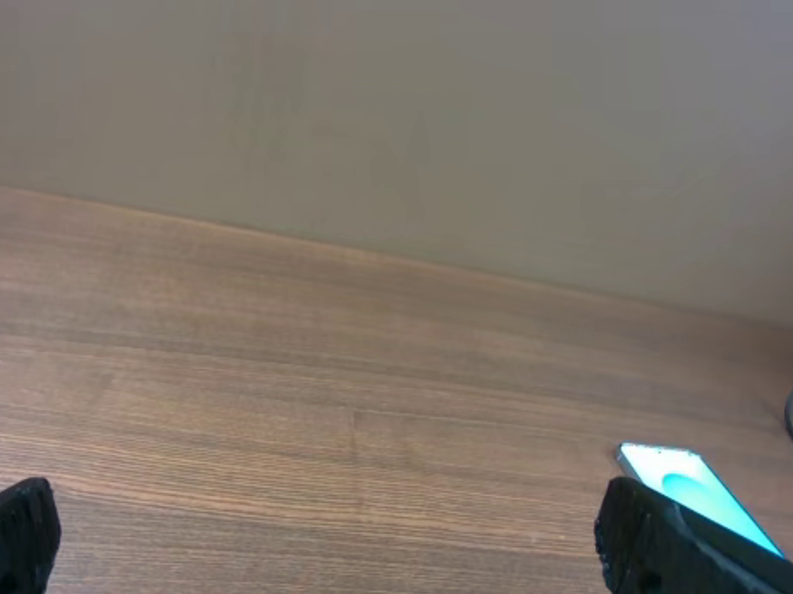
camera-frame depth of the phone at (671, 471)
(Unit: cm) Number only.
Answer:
39.7
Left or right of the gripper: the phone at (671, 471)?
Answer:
right
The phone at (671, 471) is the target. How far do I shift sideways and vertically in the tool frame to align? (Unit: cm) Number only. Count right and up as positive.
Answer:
(24.4, -20.6)
